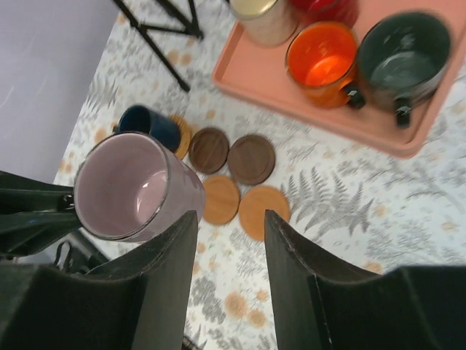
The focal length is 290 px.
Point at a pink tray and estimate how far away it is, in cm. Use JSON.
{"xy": [250, 73], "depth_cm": 49.8}
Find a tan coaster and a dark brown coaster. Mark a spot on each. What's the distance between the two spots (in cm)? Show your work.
Tan coaster: pixel (263, 198), depth: about 47.2 cm
Dark brown coaster: pixel (251, 156), depth: about 49.1 cm
Offset in the image plane: about 7.3 cm
Depth offset = 49.1 - 47.2 = 1.9 cm
Distance = sqrt(offset in the image plane^2 + depth offset^2) = sqrt(7.3^2 + 1.9^2) = 7.5 cm
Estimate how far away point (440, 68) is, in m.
0.292
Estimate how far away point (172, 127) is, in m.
0.548
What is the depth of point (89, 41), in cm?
74.2
